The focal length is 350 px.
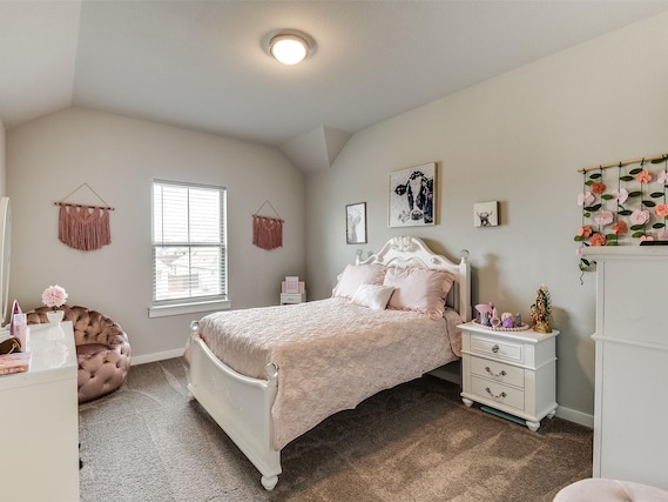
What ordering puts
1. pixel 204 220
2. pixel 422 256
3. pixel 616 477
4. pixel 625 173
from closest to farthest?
pixel 616 477 → pixel 625 173 → pixel 422 256 → pixel 204 220

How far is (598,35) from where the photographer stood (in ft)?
7.85

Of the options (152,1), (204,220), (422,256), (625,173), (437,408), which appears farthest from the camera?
(204,220)

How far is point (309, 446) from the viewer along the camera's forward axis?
2.22 meters

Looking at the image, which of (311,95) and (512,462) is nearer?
(512,462)

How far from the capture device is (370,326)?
246 centimetres

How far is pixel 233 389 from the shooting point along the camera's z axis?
2196mm

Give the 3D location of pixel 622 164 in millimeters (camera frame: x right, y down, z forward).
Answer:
(1887, -568, 2318)

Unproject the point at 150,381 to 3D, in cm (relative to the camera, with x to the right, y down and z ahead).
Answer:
(-172, 122, 326)

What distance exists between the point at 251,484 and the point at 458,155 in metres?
2.98

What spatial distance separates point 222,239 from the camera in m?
4.41

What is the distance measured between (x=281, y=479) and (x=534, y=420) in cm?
172

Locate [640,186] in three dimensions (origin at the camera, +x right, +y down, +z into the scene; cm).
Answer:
(196, -41, 227)

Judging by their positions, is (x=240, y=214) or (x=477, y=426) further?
(x=240, y=214)

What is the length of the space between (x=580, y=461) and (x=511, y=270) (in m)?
1.34

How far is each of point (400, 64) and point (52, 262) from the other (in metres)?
3.63

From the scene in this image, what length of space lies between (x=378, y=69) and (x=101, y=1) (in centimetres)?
185

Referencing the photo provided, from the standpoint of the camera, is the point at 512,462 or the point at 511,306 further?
the point at 511,306

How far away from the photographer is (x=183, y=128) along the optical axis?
13.3 ft

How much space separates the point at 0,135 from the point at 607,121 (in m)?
4.60

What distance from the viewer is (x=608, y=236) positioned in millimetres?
2367

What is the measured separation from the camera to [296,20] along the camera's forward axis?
2151 mm

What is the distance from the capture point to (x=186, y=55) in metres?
2.52
